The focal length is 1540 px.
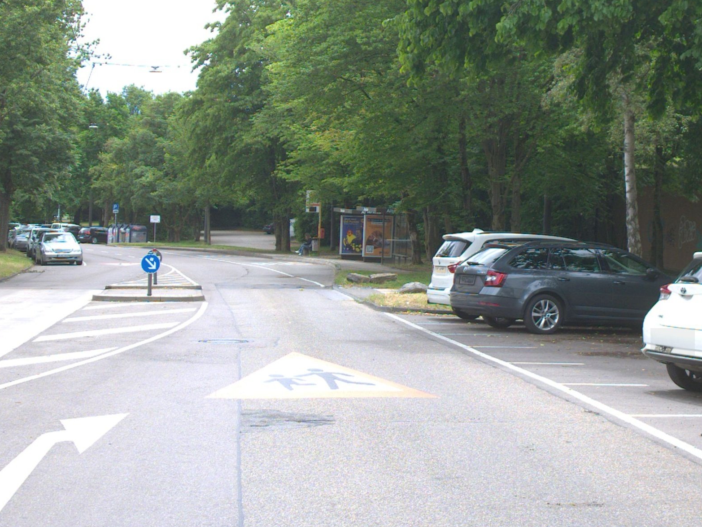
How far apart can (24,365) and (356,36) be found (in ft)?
94.1

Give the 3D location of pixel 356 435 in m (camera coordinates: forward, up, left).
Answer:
(11.62, -1.29, -0.04)

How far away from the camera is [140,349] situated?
19.6 m

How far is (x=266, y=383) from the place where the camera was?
50.9 feet

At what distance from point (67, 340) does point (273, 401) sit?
7.65 metres

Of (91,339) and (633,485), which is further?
(91,339)

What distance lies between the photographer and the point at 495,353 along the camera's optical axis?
65.0 ft

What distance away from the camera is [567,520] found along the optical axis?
845cm

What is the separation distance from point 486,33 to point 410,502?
1890 centimetres

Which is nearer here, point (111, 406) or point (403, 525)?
point (403, 525)

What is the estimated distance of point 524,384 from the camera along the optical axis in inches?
619

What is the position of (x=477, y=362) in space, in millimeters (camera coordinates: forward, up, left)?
(18242, -1171, -1504)

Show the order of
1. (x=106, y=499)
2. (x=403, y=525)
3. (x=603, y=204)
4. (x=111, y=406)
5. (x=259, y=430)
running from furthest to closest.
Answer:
(x=603, y=204) > (x=111, y=406) > (x=259, y=430) > (x=106, y=499) > (x=403, y=525)

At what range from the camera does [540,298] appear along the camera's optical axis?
78.8 ft

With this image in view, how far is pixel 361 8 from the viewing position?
151 feet

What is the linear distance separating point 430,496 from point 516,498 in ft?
1.68

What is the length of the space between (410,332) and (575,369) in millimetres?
6207

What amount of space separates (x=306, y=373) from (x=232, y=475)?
22.8 ft

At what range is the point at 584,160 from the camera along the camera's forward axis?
2204 inches

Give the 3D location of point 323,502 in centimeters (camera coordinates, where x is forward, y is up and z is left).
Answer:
(877, -136, 16)

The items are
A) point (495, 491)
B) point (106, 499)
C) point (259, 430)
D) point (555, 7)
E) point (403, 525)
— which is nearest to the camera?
point (403, 525)

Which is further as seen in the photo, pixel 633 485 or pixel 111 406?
pixel 111 406

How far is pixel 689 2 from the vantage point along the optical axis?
24.3 meters
